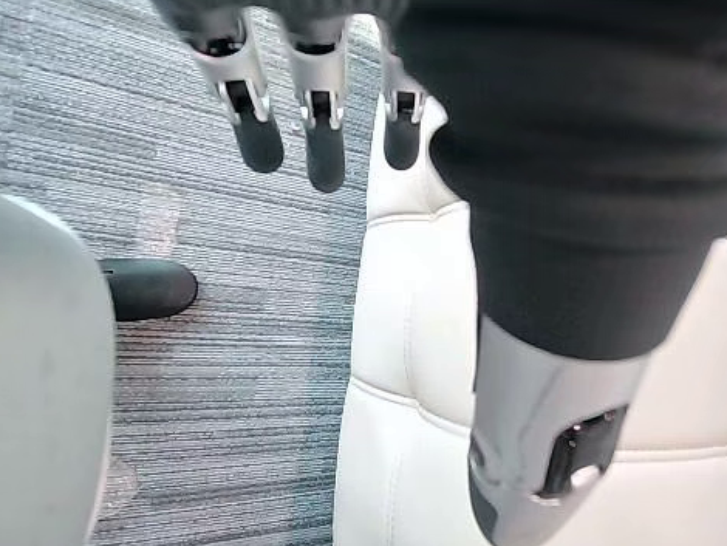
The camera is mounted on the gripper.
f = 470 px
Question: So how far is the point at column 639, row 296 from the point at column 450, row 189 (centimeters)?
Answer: 2.8

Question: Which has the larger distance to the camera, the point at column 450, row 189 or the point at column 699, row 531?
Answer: point at column 699, row 531

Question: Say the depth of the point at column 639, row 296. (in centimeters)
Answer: 5.7

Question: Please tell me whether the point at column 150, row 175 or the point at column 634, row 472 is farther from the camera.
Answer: point at column 150, row 175

